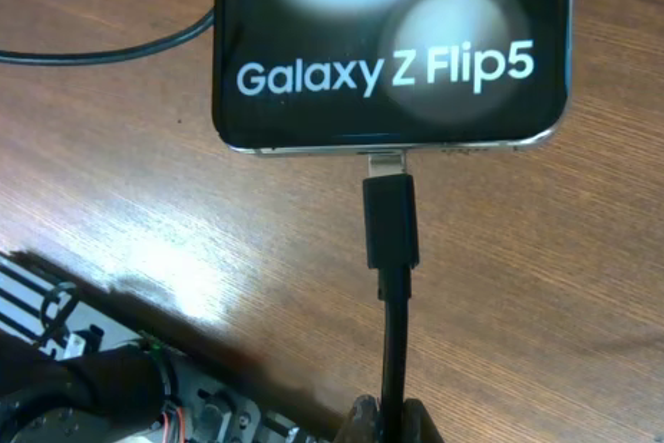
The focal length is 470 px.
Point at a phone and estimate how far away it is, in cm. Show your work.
Pixel: (357, 72)
Edge pixels: (214, 73), (568, 73)
Apparent size = 568 - 214 = 354 px
Physical size ≈ 6.2 cm
Distance from the camera = focal length * physical size / apparent size = 470 * 6.2 / 354 = 8.2 cm
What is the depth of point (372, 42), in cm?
8.0
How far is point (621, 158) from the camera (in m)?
0.275
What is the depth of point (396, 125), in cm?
8.0
